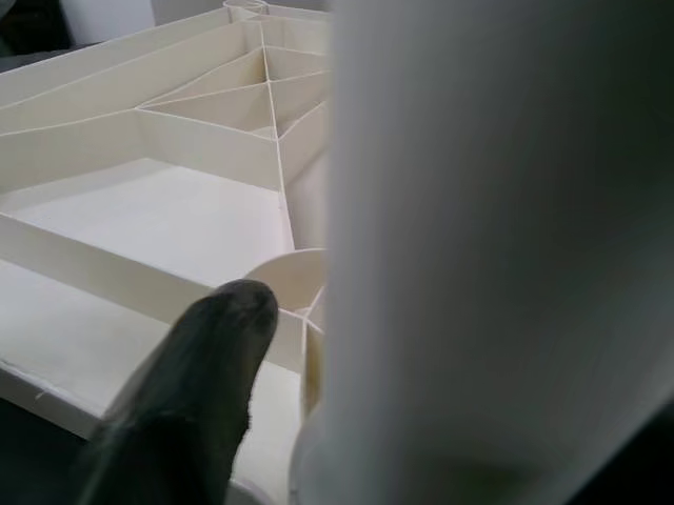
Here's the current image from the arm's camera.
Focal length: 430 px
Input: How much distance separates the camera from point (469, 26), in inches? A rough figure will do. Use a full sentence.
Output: In camera coordinates, point (469, 26) has a depth of 3 in.
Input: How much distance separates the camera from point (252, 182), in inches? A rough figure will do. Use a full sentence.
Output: In camera coordinates, point (252, 182) has a depth of 10 in.
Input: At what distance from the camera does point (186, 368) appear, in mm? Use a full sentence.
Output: From the viewpoint of this photo, point (186, 368) is 64 mm away.
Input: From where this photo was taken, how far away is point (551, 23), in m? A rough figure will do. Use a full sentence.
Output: From where the picture was taken, point (551, 23) is about 0.06 m away.
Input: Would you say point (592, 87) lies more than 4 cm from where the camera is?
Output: yes
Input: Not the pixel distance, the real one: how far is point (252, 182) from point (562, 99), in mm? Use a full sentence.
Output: The distance from point (252, 182) to point (562, 99) is 222 mm.
